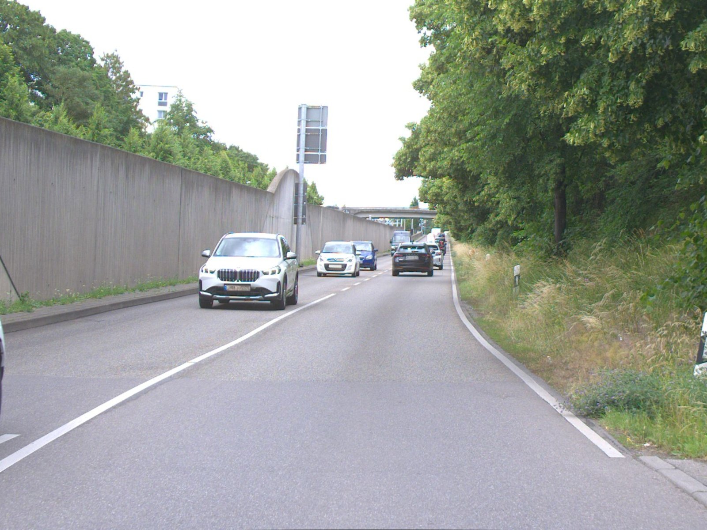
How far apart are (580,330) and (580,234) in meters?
17.1

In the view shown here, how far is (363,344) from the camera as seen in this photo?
21599 millimetres

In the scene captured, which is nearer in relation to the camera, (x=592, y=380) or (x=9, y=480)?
(x=9, y=480)

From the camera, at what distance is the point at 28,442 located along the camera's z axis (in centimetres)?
1091

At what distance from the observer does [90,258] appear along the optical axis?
103 ft

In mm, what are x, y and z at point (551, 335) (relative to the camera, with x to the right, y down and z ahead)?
(2958, 1052, 22608)

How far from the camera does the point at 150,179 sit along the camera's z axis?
37.1 meters

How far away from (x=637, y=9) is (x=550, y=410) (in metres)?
4.18

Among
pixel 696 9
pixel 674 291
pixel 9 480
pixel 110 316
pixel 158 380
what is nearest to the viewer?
pixel 9 480

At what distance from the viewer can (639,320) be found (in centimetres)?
1932

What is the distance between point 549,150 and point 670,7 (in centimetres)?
2148

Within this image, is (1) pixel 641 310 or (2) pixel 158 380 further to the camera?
(1) pixel 641 310

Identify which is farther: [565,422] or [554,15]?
[554,15]

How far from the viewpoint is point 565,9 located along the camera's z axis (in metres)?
16.7

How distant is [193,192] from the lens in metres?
43.2

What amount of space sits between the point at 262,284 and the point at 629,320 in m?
14.1

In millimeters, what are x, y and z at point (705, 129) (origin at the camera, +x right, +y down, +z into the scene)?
(4267, -1634, 18317)

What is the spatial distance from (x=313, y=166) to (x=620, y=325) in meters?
55.4

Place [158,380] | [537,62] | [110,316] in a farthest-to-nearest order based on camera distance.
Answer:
[110,316], [537,62], [158,380]

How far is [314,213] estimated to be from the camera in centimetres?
7398

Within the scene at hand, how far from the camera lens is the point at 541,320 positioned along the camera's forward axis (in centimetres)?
2430

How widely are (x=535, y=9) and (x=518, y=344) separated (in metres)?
5.93

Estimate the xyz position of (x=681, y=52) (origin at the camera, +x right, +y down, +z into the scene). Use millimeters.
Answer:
(3480, -2241, 16029)
